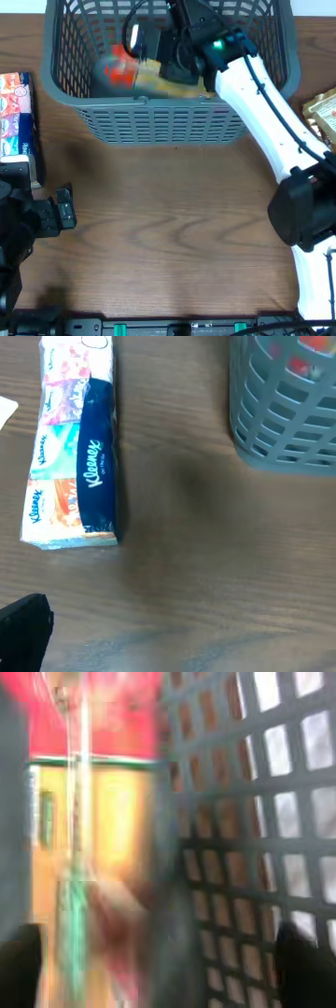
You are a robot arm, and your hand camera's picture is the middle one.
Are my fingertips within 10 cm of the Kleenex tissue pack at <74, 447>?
No
